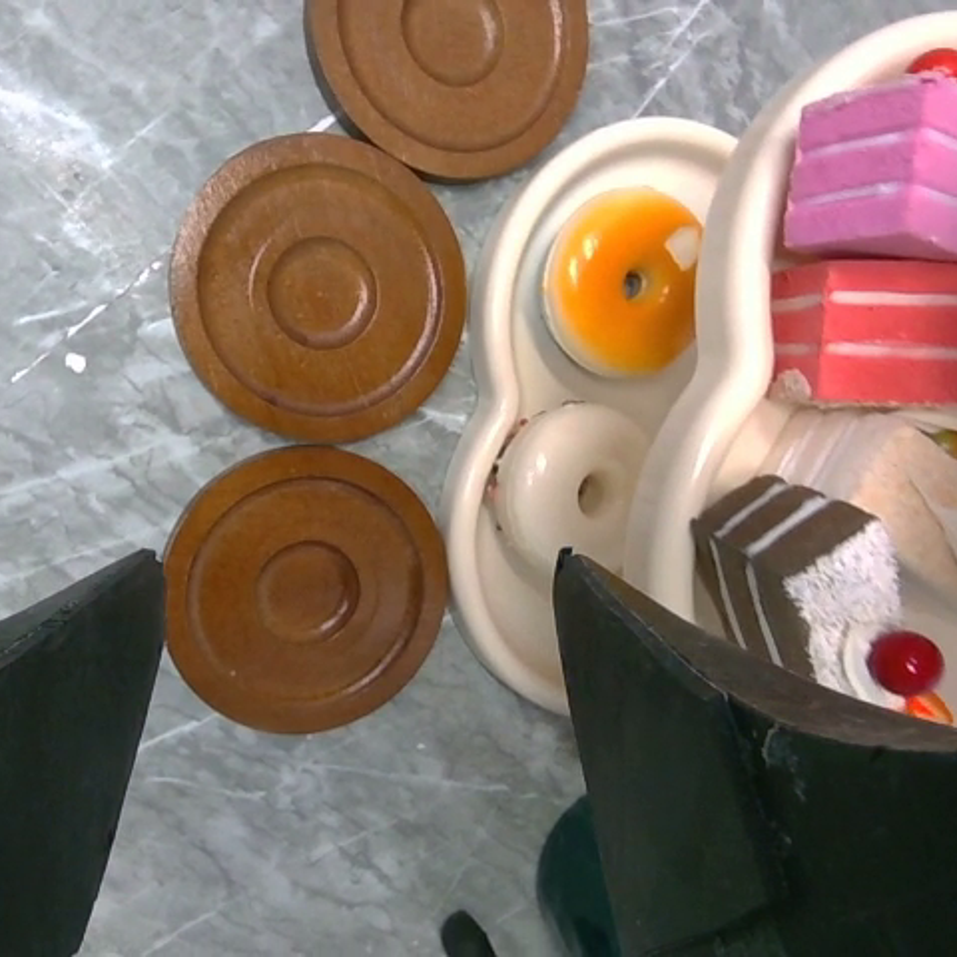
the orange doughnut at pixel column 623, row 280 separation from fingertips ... 0.193 meters.
